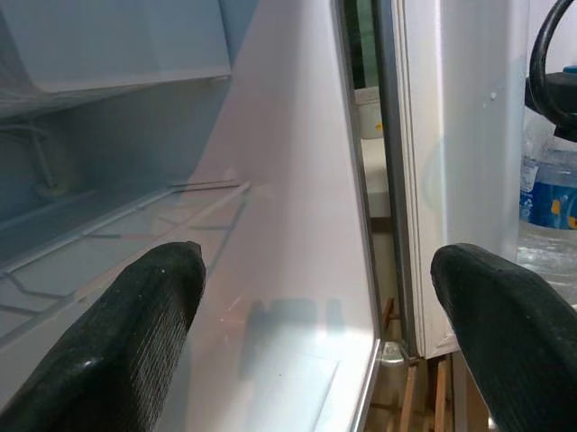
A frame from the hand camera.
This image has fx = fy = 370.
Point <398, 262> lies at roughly 35.0 centimetres from the camera.
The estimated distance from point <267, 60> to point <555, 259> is 28.2 centimetres.
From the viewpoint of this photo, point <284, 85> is 31.6 centimetres away.
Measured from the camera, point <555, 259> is 28.3 centimetres away.
